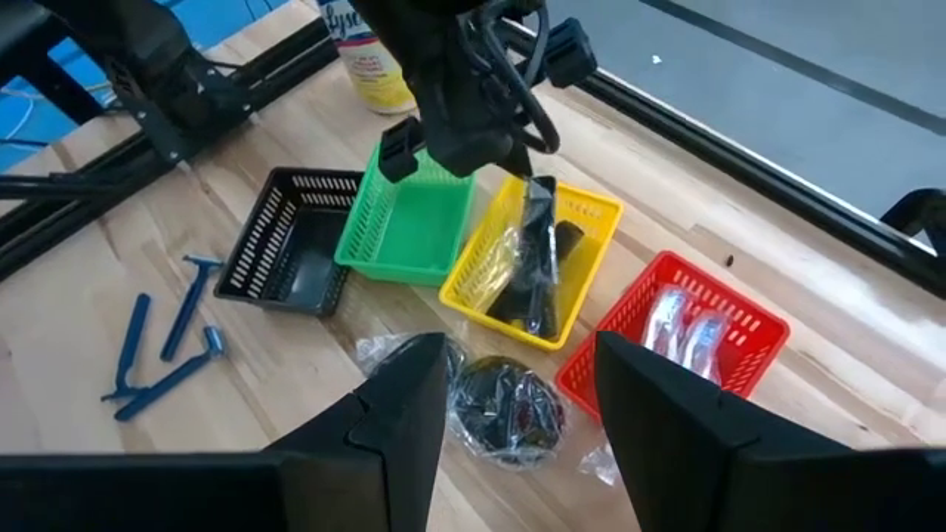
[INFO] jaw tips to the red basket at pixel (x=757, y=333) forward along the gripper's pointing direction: 24.3 cm
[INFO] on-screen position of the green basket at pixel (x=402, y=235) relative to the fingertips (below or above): above
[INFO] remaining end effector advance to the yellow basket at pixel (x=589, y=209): 34.6 cm
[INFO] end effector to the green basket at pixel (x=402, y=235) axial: 39.6 cm
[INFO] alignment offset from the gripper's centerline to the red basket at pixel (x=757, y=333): right by 20.9 cm, down by 12.7 cm
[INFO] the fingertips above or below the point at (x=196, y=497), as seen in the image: above
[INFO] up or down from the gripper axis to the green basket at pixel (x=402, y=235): down
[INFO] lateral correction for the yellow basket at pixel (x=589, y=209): right
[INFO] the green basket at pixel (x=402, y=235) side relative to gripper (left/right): left
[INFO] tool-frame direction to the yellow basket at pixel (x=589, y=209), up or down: down
